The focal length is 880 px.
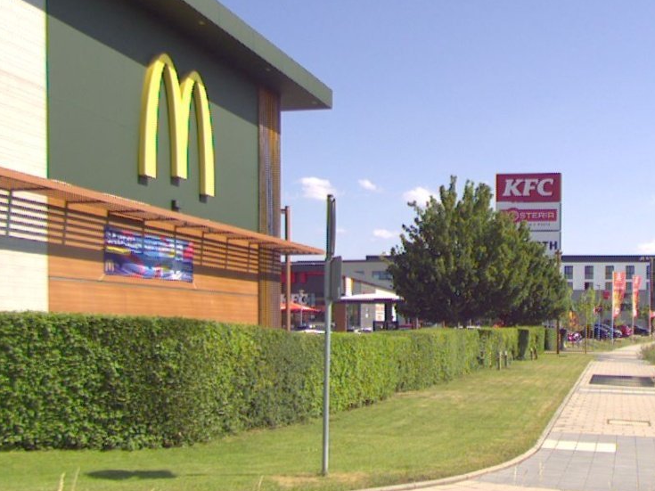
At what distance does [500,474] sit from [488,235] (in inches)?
841

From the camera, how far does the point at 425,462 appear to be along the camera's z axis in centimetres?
1041

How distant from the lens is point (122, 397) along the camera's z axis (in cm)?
1159

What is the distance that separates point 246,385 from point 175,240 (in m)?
10.2

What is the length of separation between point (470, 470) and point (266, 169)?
19326 millimetres

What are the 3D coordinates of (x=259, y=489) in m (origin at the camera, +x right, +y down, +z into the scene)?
(-0.64, 2.22, 8.32)

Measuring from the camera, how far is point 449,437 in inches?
502

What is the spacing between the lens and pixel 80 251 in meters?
19.2

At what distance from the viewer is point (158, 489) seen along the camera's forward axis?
834cm

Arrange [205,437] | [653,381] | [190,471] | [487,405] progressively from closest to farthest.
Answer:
[190,471] < [205,437] < [487,405] < [653,381]

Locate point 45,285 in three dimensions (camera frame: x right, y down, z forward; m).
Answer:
(-5.49, 0.80, 18.13)

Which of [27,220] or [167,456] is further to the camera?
[27,220]

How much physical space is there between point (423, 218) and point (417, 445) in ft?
68.5

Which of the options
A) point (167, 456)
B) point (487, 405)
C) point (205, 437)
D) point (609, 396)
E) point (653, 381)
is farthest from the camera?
point (653, 381)

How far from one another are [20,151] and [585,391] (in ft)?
46.1

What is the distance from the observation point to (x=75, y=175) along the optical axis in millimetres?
19262

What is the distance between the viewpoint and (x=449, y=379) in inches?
972

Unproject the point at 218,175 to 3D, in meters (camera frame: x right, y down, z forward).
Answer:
(-2.94, -1.82, 25.41)

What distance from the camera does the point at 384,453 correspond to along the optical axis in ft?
36.9

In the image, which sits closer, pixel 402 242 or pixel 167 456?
pixel 167 456

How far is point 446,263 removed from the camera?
30891 mm

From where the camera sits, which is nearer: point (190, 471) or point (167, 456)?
point (190, 471)

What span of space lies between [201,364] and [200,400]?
1.58 ft
